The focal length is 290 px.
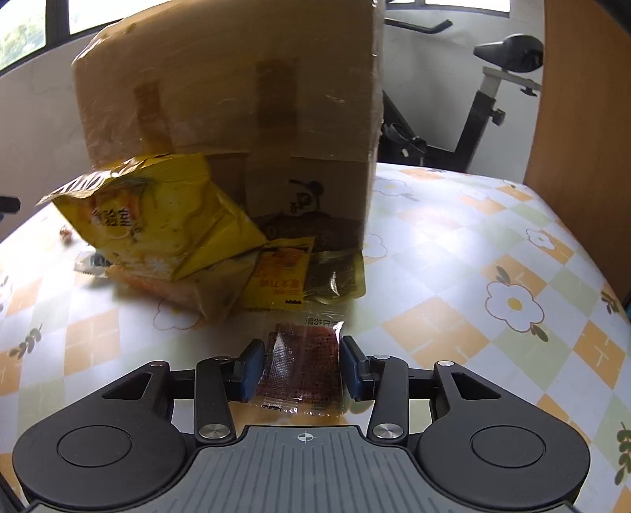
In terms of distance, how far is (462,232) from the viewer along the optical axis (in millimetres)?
270

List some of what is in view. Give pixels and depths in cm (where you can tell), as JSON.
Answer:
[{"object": "orange sachet", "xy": [282, 276], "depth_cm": 20.9}, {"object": "big taped cardboard box", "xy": [237, 99], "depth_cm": 17.2}, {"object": "wooden panel", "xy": [584, 99]}, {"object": "yellow snack bag", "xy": [158, 221], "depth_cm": 14.1}, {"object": "flat dark red snack packet", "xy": [304, 367], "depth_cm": 12.7}, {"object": "gold-tinted clear sachet", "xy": [337, 276]}]

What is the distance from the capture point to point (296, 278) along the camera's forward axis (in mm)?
207

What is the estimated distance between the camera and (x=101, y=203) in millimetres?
129

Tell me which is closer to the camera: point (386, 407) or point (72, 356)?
point (386, 407)

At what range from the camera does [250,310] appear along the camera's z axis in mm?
200

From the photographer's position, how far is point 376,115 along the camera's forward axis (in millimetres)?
179

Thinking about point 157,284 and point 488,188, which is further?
point 488,188

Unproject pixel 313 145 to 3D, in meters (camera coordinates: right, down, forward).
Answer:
(0.008, -0.088, 0.185)

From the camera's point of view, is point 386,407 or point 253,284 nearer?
point 386,407

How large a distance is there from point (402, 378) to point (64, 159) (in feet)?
4.210

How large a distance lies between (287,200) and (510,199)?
13.06 inches

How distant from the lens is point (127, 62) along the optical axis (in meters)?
0.159

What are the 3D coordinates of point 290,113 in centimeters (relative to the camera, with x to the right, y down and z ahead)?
(-0.8, -10.7, 17.2)

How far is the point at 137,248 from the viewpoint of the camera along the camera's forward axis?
15.4 centimetres

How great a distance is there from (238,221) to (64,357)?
173 mm

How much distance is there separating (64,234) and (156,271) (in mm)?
250

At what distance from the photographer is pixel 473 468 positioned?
4.2 centimetres
